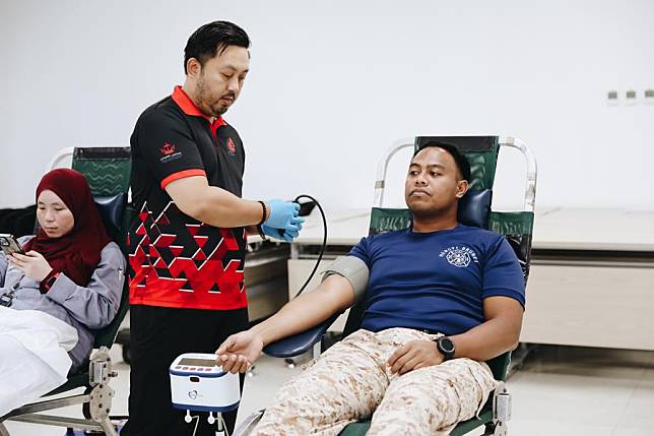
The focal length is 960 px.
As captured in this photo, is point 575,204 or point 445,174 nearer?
point 445,174

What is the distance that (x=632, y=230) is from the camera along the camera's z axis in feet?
13.0

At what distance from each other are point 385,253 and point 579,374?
71.1 inches

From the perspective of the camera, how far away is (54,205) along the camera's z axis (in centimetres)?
302

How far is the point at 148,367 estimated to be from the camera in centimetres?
250

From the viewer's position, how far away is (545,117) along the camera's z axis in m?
4.82

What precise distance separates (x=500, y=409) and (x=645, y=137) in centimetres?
271

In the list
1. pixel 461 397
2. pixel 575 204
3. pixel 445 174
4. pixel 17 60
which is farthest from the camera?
pixel 17 60

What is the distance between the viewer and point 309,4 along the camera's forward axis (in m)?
5.29

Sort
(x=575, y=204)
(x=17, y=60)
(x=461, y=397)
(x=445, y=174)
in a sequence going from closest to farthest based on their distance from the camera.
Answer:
(x=461, y=397)
(x=445, y=174)
(x=575, y=204)
(x=17, y=60)

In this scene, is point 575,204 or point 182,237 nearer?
point 182,237

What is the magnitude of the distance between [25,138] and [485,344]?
14.4 feet

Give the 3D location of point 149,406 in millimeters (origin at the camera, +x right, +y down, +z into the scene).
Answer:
(-463, 491, 2506)

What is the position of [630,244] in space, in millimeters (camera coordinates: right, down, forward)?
(1155, 101, 3650)

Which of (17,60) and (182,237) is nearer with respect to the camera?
(182,237)

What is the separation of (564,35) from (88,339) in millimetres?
2953

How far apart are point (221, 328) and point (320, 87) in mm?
2971

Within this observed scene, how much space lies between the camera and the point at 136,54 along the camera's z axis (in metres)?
5.72

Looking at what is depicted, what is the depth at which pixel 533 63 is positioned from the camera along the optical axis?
191 inches

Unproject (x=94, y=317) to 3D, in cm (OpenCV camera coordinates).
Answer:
(-70, 30, 287)

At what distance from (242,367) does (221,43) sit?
0.83 m

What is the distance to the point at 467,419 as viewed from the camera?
226 centimetres

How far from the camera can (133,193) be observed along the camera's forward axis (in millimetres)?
2539
